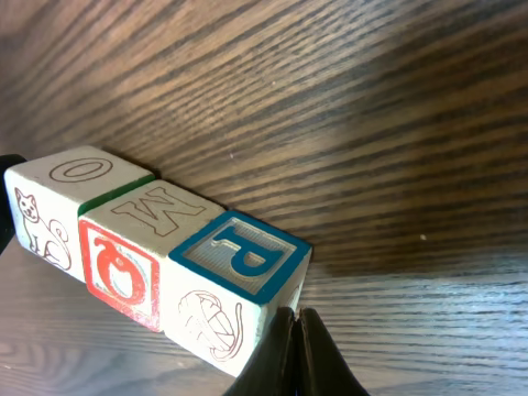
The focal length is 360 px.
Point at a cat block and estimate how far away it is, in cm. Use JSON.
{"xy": [63, 183], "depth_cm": 10.8}
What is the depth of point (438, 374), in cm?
10.4
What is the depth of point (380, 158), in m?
0.086
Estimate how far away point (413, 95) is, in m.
0.077
